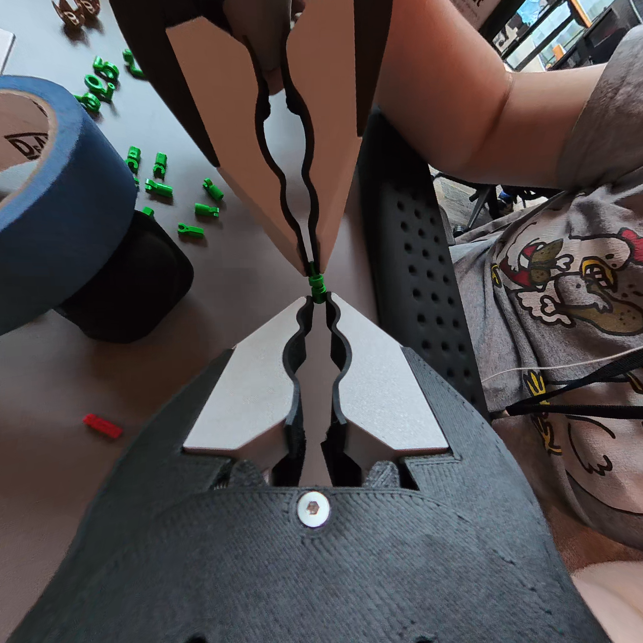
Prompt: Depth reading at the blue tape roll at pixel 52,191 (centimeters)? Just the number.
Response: 7.5

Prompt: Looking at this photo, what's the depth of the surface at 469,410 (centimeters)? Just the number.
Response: 7.3

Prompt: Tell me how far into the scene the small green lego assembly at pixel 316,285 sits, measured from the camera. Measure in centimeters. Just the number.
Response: 14.2

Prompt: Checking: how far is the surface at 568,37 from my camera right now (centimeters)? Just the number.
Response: 328.5

